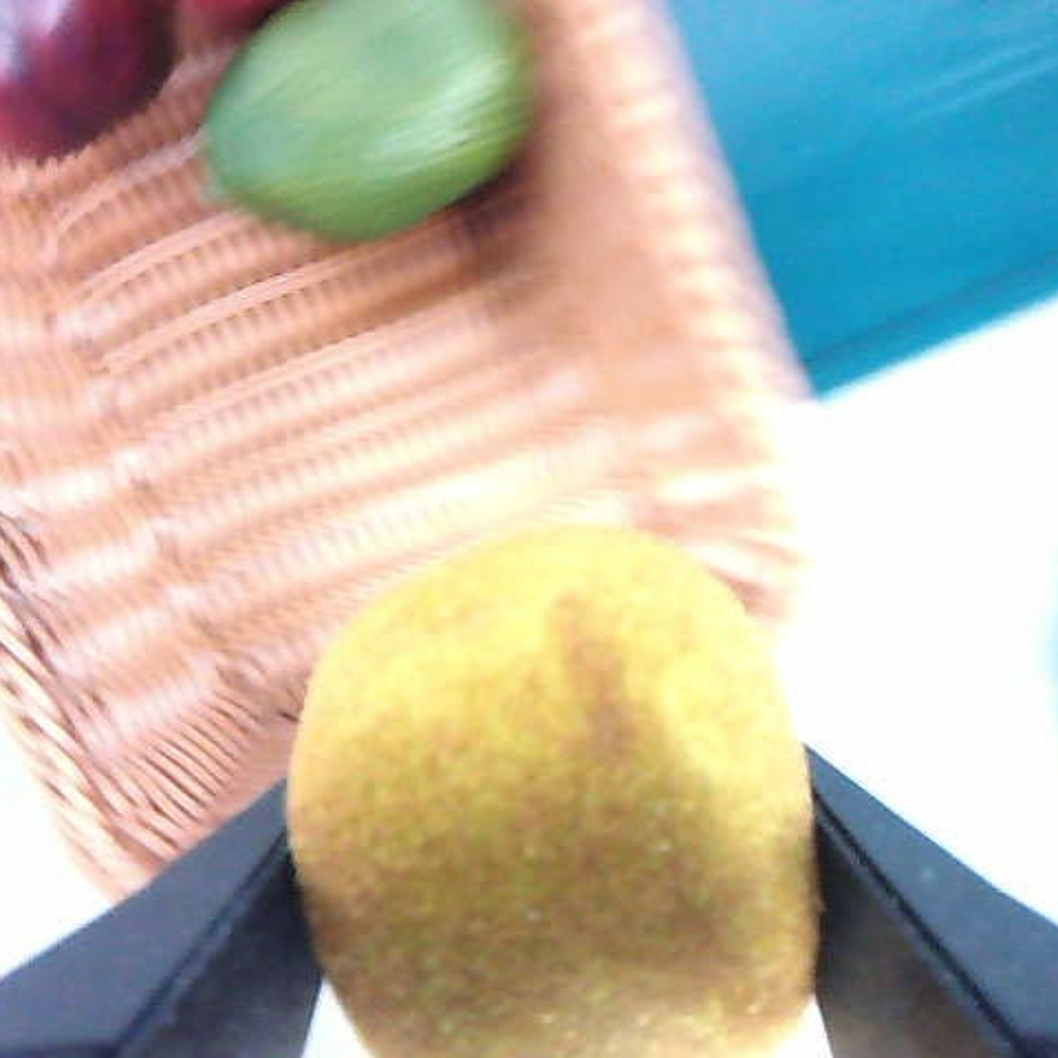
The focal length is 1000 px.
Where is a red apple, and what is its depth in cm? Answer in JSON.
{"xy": [38, 76], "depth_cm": 22.9}
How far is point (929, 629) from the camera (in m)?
0.301
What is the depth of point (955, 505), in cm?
30.0
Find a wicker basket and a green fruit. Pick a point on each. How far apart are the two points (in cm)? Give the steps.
Wicker basket: at (181, 424), depth ~ 28.0 cm
Green fruit: at (362, 115), depth ~ 22.8 cm
Gap across the image ~ 8.9 cm
Depth gap = 28.0 - 22.8 = 5.2 cm
Distance = sqrt(gap across the image**2 + depth gap**2) = sqrt(8.9**2 + 5.2**2) = 10.3 cm
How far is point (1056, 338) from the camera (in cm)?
29.9
